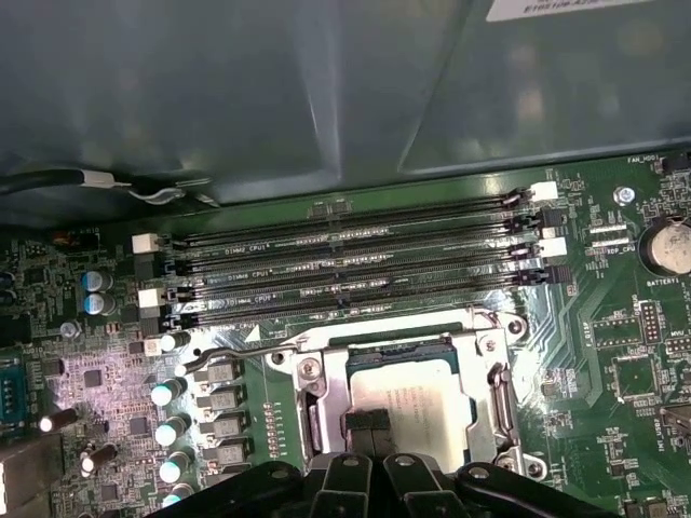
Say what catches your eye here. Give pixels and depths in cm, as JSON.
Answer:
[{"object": "silvery cpu cover", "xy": [334, 408], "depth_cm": 16.0}]

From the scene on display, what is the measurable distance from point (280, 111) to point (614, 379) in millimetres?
162

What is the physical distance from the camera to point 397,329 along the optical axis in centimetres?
16.7

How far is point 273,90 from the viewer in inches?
3.62

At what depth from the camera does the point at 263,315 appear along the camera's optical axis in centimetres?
17.0

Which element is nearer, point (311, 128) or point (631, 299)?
point (311, 128)

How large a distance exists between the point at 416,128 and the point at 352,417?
0.336 feet

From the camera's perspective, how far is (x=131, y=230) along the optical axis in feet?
0.567

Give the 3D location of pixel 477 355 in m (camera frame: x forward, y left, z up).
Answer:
(0.163, -0.051, -0.035)

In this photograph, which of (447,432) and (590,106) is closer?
(590,106)

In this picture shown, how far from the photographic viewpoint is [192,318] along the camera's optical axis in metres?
0.167

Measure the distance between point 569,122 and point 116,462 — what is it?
0.669 ft

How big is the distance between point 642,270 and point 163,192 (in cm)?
18.6

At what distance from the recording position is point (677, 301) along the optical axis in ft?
0.556

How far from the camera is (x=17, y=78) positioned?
7.7 cm

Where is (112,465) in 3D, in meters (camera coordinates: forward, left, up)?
(0.167, 0.091, -0.080)

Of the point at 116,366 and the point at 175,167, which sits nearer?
the point at 175,167

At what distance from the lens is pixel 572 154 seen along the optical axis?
0.168m
